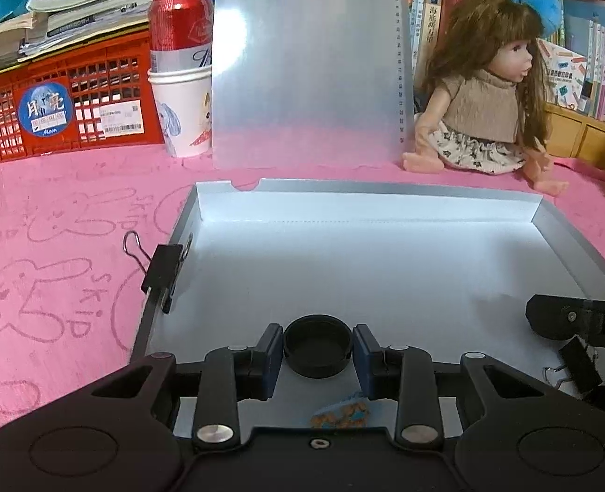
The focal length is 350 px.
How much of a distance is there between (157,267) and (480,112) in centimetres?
37.4

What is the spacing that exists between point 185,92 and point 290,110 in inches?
4.35

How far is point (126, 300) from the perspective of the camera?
0.196 metres

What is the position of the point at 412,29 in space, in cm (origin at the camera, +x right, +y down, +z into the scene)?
(13.3, -26.9, 35.7)

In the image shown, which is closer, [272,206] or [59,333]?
[59,333]

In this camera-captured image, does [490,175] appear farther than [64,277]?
Yes

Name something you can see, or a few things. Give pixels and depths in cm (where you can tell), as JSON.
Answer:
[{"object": "shallow silver-white tray", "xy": [414, 214], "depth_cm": 26.3}, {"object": "clear plastic clipboard", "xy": [306, 60]}, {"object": "paper cup", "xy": [181, 70], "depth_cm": 29.8}, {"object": "round black cap", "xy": [319, 344], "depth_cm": 16.7}, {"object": "red crate", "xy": [59, 104], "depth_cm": 35.5}, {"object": "black binder clip", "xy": [576, 366], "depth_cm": 15.2}]

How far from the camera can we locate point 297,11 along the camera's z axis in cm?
32.0

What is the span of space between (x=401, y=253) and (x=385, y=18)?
28.9 centimetres

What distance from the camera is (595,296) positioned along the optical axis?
0.641 feet

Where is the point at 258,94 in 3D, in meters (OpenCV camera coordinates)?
(-0.047, -0.157, 0.337)

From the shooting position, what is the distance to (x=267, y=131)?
344mm

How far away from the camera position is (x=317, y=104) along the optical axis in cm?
35.2

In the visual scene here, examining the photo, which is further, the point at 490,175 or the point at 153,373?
the point at 490,175

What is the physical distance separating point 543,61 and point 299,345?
1.442 feet

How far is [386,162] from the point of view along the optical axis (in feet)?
1.208

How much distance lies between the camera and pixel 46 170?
1.119ft

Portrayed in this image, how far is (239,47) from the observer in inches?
12.53
